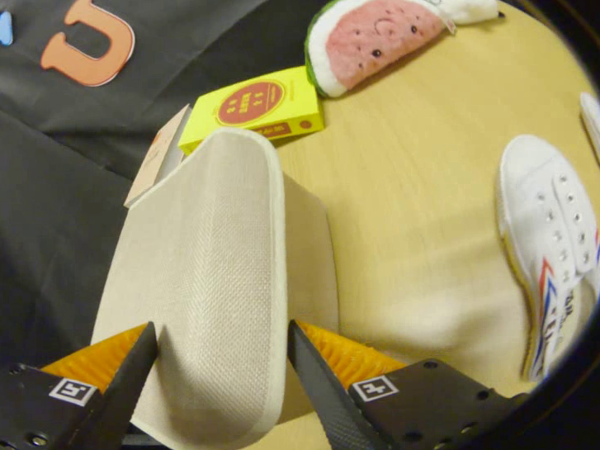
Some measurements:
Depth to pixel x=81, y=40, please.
14.7 inches

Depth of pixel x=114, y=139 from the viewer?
28.4 inches

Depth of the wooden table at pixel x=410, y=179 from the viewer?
11.1 inches

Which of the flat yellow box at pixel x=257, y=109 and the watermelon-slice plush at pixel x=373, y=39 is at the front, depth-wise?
the watermelon-slice plush

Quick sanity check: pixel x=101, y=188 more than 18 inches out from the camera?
yes

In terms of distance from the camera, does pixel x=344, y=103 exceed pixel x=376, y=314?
yes

